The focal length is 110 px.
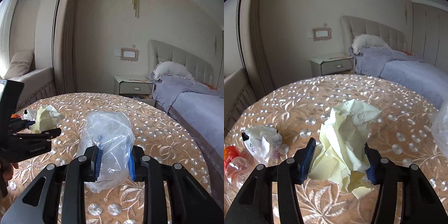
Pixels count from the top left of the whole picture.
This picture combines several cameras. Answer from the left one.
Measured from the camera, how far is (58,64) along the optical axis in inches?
34.40

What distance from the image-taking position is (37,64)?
0.888 meters

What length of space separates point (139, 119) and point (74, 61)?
4.344 feet

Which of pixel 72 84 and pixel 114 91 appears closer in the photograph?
pixel 72 84

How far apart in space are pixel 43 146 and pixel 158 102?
1272 millimetres

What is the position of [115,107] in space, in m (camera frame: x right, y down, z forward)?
(0.015, -0.020, 0.444)

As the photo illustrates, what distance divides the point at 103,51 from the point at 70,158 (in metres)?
1.455

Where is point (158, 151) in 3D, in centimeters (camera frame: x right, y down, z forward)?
(12.4, 10.3, 24.9)

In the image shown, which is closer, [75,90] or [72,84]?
[72,84]

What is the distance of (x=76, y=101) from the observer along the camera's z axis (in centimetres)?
47.1

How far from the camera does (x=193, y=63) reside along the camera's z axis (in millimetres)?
1415

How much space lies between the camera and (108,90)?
1623 millimetres

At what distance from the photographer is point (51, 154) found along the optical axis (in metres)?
0.220

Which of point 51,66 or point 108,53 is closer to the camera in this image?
point 51,66

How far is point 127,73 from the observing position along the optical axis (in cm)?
152.5

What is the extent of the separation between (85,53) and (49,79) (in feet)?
2.239

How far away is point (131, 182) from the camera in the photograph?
0.583 feet
